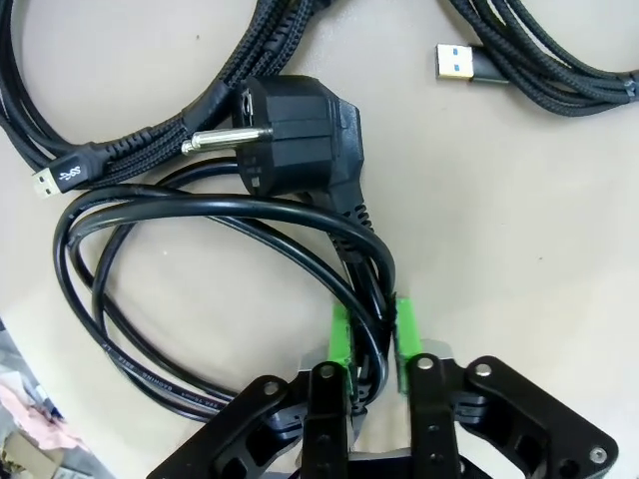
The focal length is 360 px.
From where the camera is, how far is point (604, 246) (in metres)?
0.137

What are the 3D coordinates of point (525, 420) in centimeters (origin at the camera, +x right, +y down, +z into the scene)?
(5.5, 4.7, 7.8)

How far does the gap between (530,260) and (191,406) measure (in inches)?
7.99

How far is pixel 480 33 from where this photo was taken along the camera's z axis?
0.322 feet

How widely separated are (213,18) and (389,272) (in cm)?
11.5

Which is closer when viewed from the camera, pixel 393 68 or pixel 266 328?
pixel 393 68

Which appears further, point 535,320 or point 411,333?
point 535,320

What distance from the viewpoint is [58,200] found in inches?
5.74

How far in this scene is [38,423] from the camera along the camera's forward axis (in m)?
1.487

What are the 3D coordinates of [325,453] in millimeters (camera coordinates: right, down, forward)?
(1, 48, 75)

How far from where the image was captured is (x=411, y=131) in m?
0.125

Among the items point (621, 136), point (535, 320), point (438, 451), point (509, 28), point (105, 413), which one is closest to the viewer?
point (438, 451)

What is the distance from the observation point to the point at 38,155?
11.9cm

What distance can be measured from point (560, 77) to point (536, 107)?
0.068ft

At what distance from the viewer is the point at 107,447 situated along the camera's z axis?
0.243 metres

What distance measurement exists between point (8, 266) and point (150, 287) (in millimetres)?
116

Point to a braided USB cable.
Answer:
(121,150)

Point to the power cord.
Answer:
(201, 214)

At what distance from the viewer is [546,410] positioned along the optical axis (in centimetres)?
7.7
